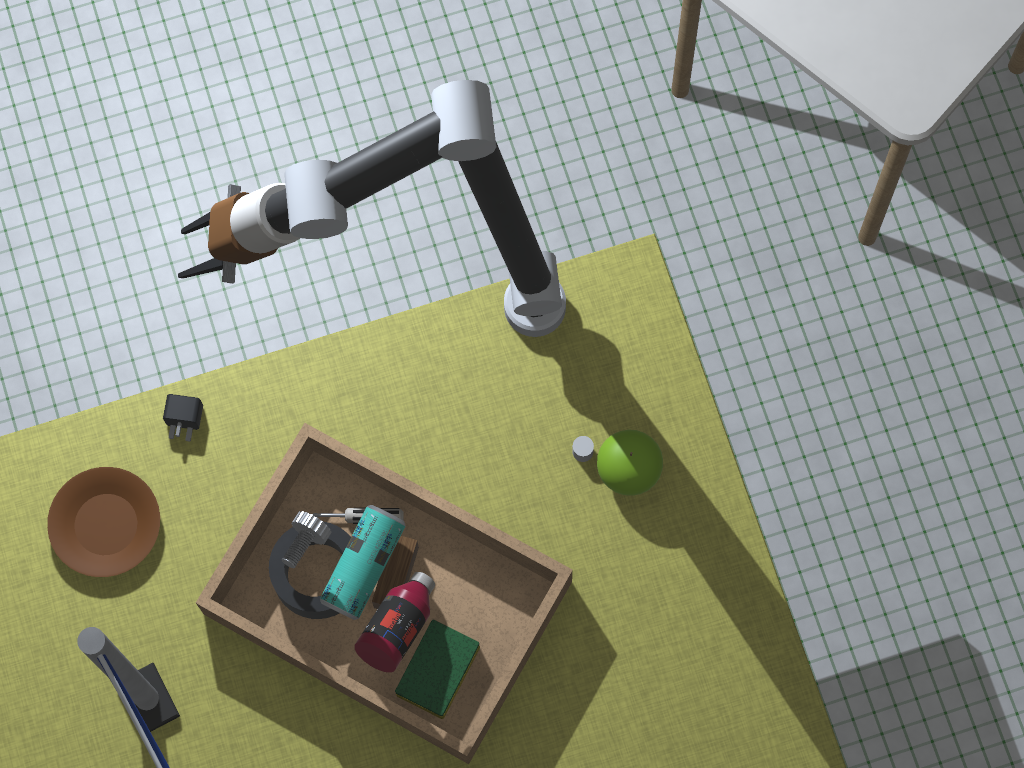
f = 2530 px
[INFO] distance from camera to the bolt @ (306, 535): 3.08 meters.
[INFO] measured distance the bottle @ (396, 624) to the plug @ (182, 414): 0.40 meters.
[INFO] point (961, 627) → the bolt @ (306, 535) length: 1.17 meters.
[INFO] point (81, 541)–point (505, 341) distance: 0.59 meters.
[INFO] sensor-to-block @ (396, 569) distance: 3.11 meters.
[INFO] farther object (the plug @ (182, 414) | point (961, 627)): Point (961, 627).
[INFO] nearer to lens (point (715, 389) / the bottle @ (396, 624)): The bottle @ (396, 624).
